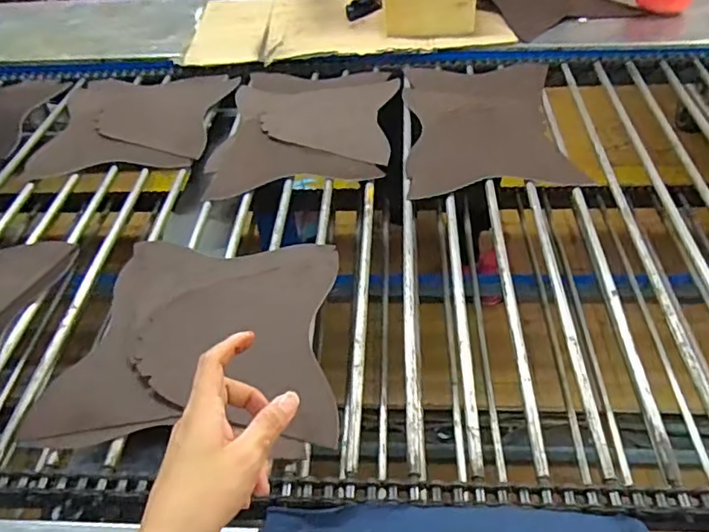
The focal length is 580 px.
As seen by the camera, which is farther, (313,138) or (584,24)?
(584,24)

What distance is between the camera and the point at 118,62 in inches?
44.42

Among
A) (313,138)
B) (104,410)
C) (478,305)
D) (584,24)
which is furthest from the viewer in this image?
(584,24)

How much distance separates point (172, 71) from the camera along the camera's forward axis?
1.103 metres

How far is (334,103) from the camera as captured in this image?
97.4 centimetres

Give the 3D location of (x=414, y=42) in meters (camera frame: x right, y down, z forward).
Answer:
(0.112, -0.416, 1.087)

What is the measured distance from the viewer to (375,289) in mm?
1085

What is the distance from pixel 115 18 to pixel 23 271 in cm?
81.0

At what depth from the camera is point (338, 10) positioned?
121.3cm

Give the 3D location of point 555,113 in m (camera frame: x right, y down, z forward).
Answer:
(0.323, -0.244, 0.936)

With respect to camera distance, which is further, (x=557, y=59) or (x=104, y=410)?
(x=557, y=59)

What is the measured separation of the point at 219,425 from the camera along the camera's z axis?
36.2 cm

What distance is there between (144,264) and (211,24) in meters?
0.692

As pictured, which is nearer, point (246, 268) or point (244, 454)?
point (244, 454)

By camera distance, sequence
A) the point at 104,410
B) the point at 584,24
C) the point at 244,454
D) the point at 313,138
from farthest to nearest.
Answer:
the point at 584,24 > the point at 313,138 > the point at 104,410 > the point at 244,454

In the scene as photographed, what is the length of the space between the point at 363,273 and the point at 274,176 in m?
0.240

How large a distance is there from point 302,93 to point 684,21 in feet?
2.769

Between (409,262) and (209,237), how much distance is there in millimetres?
306

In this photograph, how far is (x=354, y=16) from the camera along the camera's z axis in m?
1.196

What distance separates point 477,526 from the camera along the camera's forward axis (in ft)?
1.558

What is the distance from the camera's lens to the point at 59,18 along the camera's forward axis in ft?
4.275

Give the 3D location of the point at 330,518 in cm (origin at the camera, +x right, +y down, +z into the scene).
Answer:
(-2.0, 20.6, 47.6)

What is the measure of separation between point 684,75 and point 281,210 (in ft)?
2.437
